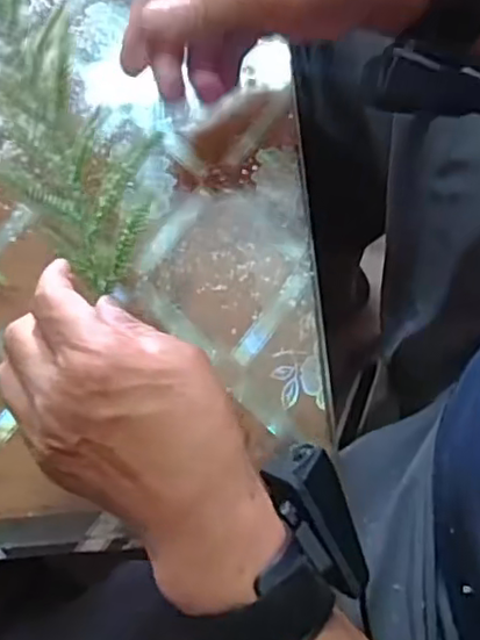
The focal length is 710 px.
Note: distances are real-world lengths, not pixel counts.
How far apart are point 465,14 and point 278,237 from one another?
0.16 m

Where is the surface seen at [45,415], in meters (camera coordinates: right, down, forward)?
(-0.081, 0.039, 0.301)

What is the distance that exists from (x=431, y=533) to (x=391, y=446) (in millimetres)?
75

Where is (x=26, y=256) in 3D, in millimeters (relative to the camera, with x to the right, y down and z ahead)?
(-132, -41, 436)

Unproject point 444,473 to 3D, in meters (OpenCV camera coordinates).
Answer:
(0.130, 0.096, 0.458)

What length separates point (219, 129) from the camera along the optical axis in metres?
0.45

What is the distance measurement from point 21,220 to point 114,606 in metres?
0.30

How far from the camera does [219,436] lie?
0.30 m

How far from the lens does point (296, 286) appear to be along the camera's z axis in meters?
0.42

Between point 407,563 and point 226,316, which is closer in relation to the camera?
point 226,316

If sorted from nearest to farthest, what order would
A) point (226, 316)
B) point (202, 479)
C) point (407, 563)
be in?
point (202, 479) < point (226, 316) < point (407, 563)

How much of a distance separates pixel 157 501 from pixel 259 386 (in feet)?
0.41

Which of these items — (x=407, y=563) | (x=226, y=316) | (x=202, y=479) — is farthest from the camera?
(x=407, y=563)

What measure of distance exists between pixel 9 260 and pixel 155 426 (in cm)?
19.4

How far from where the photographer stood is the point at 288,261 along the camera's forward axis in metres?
0.43

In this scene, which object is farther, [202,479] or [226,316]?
[226,316]

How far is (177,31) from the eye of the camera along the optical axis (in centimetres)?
35.3

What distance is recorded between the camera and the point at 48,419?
30.1 centimetres

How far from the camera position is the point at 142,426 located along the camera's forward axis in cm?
29.5

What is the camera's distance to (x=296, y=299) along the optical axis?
0.42 m

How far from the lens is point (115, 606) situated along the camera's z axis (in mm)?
549

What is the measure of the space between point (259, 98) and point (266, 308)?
14.2 cm
